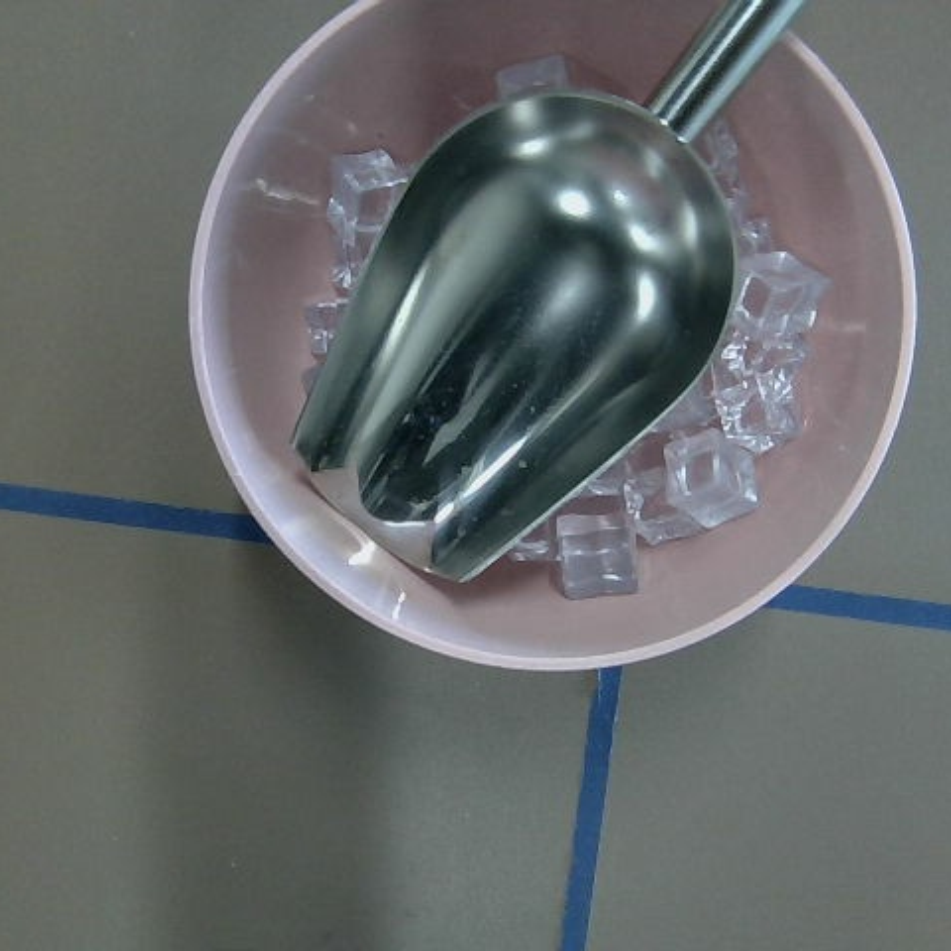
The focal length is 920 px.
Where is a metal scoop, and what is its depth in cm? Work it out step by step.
Pixel: (514, 335)
Opposite edges: (408, 185), (718, 340)
Apparent span = √((718 - 408)² + (340 - 185)²) = 347 px
True span ≈ 9.8 cm
Distance from the camera = focal length · true span / apparent span = 920 · 9.8 / 347 = 26.0 cm
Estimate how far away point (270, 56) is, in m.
0.350
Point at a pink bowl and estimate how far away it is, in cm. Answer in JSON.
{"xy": [474, 638], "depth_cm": 26.5}
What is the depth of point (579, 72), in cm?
29.9
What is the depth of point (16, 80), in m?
0.351
